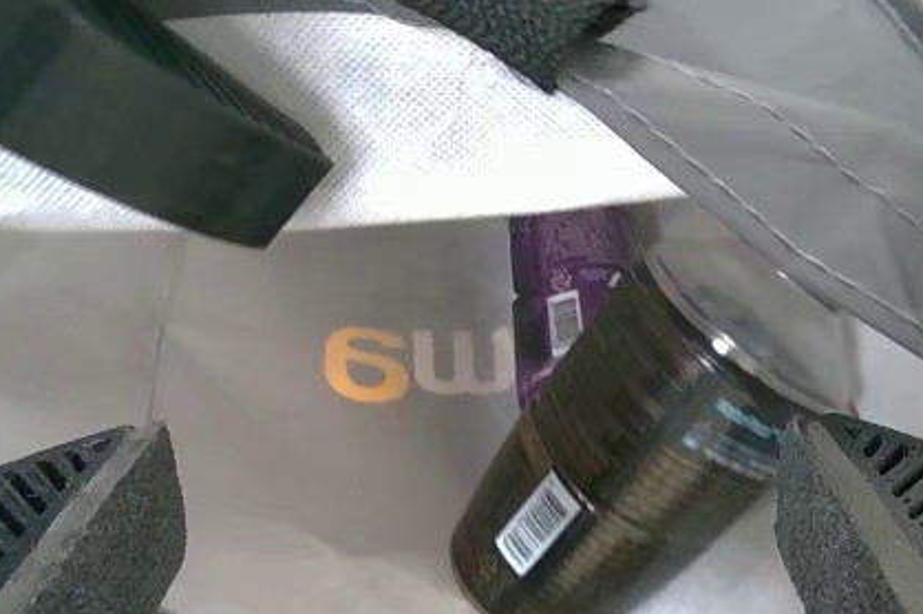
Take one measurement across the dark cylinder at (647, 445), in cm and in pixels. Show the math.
Actual size ≈ 7.1 cm
Opposite edges: (562, 357), (726, 528)
Apparent size = √((726 − 562)² + (528 − 357)²) = 237 px
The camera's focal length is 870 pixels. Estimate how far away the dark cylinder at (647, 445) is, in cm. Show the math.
Distance from the camera = focal length × actual size / apparent size = 870 × 7.1 / 237 = 26.1 cm
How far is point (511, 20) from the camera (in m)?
0.14
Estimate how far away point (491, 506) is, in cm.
27.5
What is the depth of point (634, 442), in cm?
24.1
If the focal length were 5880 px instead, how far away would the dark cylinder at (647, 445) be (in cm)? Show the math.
Distance from the camera = focal length × actual size / apparent size = 5880 × 7.1 / 237 = 176.2 cm
